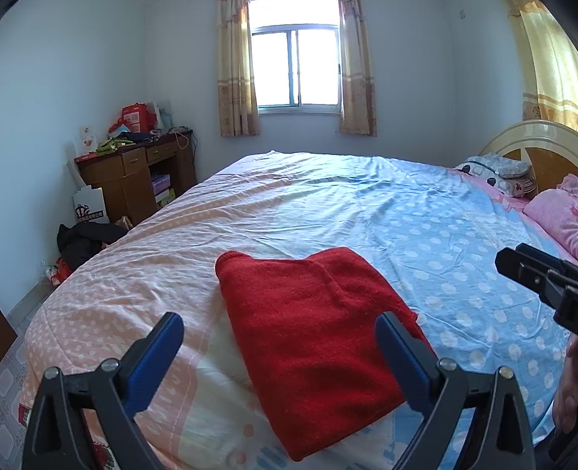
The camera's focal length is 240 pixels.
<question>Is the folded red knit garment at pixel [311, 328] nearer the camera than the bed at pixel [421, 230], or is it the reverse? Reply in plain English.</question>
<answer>Should be the folded red knit garment.</answer>
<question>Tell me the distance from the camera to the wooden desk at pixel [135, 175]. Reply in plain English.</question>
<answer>Estimated at 1.456 meters.</answer>
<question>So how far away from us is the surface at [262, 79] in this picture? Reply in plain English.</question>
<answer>Looks like 1.989 meters.</answer>
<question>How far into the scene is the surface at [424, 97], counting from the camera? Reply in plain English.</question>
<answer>Around 1.753 meters.</answer>
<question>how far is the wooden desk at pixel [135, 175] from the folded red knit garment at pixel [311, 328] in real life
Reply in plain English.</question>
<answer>1.763 meters or so.</answer>
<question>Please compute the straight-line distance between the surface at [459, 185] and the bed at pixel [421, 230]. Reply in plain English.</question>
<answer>roughly 0.701 meters</answer>
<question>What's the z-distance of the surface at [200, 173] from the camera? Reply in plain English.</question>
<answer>Looks like 2.384 meters.</answer>
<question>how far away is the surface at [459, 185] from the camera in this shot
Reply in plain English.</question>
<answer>It's about 0.926 meters away.</answer>
